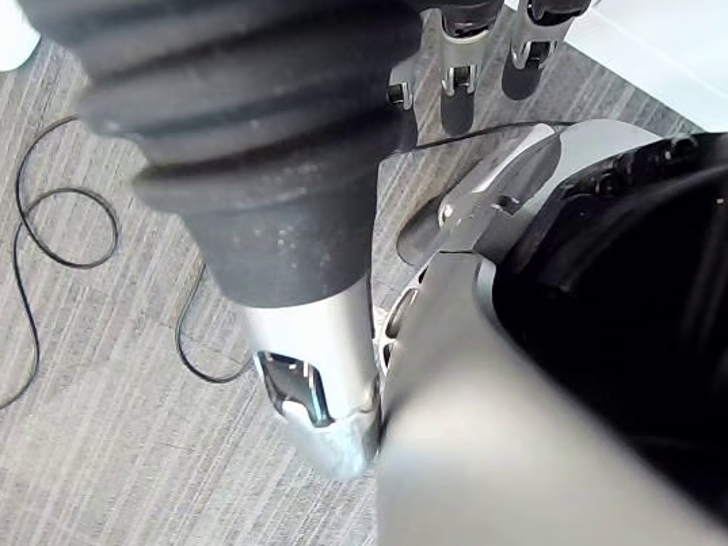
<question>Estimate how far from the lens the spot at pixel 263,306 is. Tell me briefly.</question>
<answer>From where the picture was taken, the spot at pixel 263,306 is about 6.2 centimeters away.</answer>
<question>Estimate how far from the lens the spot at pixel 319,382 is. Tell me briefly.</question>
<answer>From where the picture was taken, the spot at pixel 319,382 is about 7.0 centimeters away.</answer>
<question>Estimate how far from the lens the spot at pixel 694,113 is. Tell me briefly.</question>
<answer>From where the picture was taken, the spot at pixel 694,113 is about 57.2 centimeters away.</answer>
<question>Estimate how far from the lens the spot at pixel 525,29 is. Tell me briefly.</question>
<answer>From where the picture was taken, the spot at pixel 525,29 is about 15.1 centimeters away.</answer>
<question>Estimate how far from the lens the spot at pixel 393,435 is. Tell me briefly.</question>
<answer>From where the picture was taken, the spot at pixel 393,435 is about 8.6 centimeters away.</answer>
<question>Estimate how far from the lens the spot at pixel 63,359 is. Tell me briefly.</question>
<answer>From where the picture was taken, the spot at pixel 63,359 is about 66.2 centimeters away.</answer>
